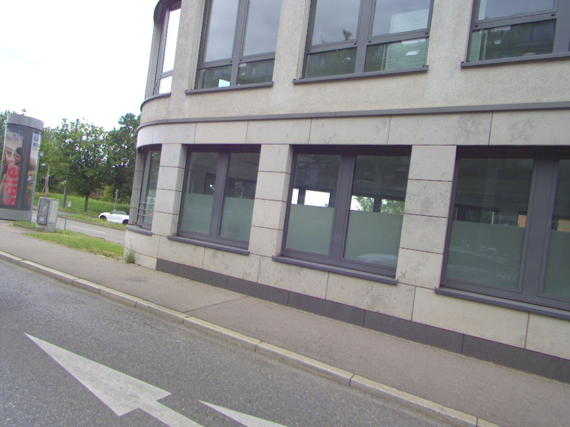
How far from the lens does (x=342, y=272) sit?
18.6ft

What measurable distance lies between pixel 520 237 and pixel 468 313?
120 centimetres

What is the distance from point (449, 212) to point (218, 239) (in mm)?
4305

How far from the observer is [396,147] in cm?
563

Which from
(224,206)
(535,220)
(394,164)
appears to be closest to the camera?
(535,220)

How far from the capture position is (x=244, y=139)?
6855 millimetres

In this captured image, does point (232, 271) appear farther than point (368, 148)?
Yes

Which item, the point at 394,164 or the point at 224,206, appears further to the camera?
the point at 394,164

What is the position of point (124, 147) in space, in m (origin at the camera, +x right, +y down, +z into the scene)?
(-21.43, -8.51, 46.40)

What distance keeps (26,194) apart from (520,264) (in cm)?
1935

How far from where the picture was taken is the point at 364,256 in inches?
228

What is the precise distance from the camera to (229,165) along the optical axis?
728cm

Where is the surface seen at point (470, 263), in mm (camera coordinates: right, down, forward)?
(2634, 695, 5114)

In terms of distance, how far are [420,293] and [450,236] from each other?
0.92 metres

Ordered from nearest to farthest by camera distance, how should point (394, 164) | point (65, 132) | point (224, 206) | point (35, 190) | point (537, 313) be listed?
point (537, 313), point (224, 206), point (394, 164), point (35, 190), point (65, 132)

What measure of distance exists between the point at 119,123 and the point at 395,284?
45.0m

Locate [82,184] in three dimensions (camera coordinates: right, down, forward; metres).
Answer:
(-23.33, -3.16, 39.60)

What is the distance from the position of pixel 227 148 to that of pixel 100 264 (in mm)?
3740

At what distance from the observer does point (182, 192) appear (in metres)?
7.80

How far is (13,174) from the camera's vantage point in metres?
15.9

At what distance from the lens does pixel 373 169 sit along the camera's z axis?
860cm

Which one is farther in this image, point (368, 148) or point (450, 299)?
point (368, 148)

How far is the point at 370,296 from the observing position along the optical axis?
5456 mm
